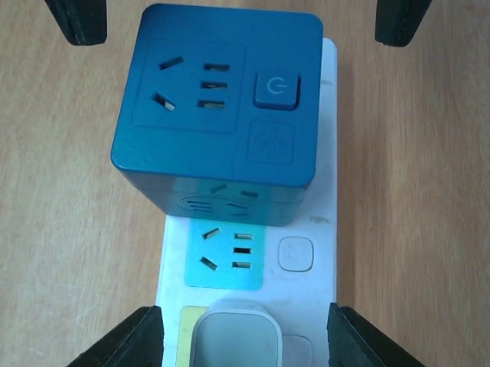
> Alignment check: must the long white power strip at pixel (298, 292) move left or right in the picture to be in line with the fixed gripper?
Left.
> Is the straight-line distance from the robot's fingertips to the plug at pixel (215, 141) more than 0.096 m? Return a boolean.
False
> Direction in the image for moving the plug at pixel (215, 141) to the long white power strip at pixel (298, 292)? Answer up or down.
Down.
